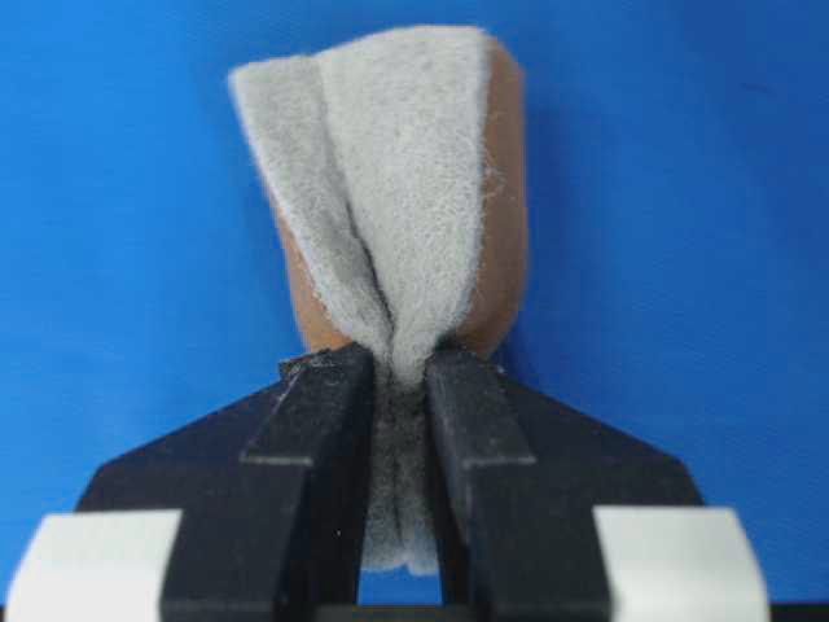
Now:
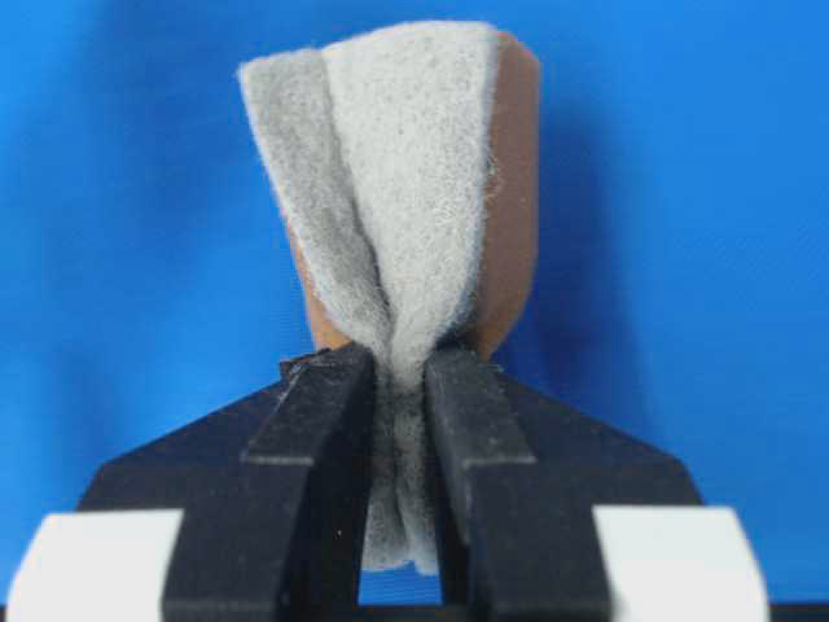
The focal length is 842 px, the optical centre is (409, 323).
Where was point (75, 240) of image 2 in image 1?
out of view
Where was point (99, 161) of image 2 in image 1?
out of view
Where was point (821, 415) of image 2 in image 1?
[69, 485]
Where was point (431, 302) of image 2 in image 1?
moved
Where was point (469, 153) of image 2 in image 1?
moved
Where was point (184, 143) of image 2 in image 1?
out of view
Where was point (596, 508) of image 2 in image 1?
on the gripper
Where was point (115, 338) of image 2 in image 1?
out of view
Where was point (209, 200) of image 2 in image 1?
out of view
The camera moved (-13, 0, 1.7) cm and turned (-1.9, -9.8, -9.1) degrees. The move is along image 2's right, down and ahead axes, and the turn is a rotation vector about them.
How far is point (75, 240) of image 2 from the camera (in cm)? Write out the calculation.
In image 1: out of view, so can't triangulate
Depth by eye ~ 19.8 cm
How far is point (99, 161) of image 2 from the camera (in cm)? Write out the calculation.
In image 1: out of view, so can't triangulate
Depth by eye ~ 20.0 cm
